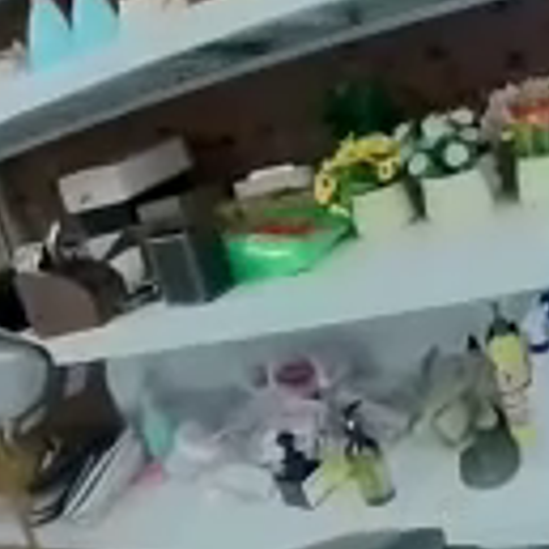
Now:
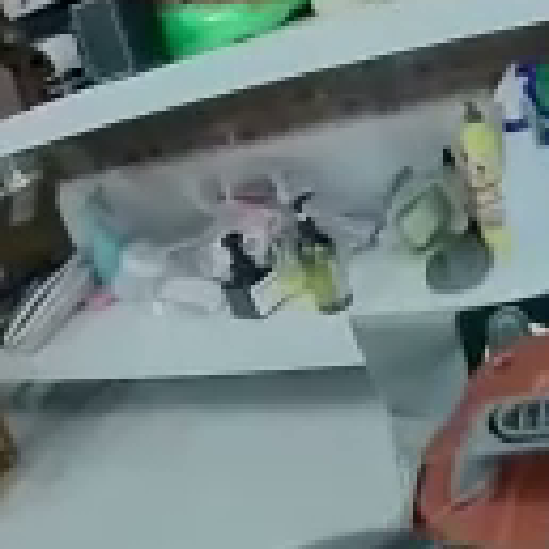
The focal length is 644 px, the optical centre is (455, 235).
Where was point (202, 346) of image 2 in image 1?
[253, 531]
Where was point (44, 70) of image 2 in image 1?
[117, 287]
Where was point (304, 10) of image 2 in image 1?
[349, 233]
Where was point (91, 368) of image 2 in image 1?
[147, 545]
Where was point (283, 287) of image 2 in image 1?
[329, 478]
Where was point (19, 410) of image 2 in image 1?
out of view
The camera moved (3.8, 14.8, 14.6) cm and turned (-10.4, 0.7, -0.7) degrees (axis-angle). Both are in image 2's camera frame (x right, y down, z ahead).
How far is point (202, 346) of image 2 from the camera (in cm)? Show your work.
Same point in image 1: (253, 531)
Lens distortion: too large to triangulate
Depth by eye: about 100.7 cm
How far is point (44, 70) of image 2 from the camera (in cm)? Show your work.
Same point in image 1: (117, 287)
Lens distortion: too large to triangulate
Depth by eye: about 88.7 cm
